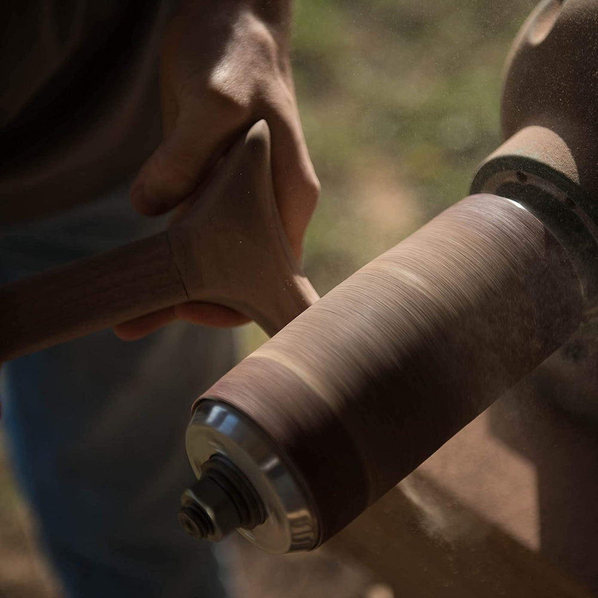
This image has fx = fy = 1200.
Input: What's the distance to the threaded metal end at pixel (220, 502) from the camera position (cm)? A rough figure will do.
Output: Approximately 51 cm.
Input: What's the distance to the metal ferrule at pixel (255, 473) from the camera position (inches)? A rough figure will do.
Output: Approximately 20 in.
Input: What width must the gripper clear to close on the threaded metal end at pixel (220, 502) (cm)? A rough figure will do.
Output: Approximately 3 cm.
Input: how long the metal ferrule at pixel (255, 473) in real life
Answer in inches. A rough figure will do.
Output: Approximately 3 in.
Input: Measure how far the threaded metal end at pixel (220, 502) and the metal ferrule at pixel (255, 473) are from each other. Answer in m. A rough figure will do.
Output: Approximately 0.02 m.
